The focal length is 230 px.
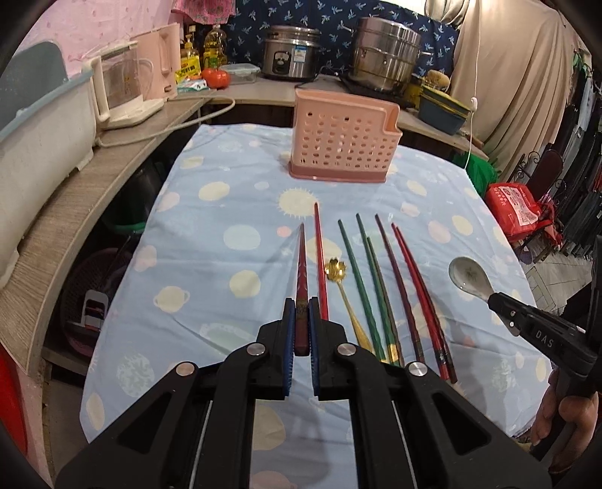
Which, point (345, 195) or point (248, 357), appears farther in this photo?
point (345, 195)

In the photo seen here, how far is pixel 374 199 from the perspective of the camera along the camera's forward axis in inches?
14.89

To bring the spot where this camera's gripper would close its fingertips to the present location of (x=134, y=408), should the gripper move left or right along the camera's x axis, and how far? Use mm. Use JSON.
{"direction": "left", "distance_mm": 45}

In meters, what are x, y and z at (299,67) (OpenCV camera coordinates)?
(-0.006, -0.722, 0.749)

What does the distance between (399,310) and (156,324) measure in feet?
0.913

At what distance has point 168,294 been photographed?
0.753 feet

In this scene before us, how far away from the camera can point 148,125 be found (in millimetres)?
384

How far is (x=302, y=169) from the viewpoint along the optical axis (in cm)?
38.3

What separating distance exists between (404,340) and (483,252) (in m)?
0.260

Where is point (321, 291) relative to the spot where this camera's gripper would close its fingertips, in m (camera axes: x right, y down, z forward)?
(0.023, 0.018, 0.125)

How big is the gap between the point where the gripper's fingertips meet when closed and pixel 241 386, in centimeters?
7.9

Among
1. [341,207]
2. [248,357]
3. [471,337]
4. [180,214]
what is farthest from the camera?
[341,207]

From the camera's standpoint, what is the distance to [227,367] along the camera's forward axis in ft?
0.201

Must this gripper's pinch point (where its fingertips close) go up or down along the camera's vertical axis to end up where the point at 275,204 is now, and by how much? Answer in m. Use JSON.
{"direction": "up", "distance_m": 0.094}

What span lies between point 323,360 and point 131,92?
25.64 inches

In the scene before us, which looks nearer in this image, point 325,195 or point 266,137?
point 325,195

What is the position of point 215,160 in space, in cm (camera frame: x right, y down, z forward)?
(-16.7, -16.1, 40.8)

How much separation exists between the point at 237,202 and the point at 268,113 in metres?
0.531

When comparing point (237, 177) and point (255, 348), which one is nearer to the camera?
point (255, 348)

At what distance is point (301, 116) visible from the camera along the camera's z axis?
30.9 cm

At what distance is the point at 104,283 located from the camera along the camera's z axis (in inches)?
16.69

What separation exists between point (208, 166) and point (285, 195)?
0.167m

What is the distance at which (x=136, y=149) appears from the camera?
0.315 m

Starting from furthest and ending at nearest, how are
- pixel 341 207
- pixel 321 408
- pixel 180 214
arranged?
pixel 341 207 → pixel 180 214 → pixel 321 408

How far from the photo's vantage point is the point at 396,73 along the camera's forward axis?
66.9 centimetres

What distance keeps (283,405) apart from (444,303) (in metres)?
0.235

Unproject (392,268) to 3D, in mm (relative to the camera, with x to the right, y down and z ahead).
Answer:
(120, 33, 289)
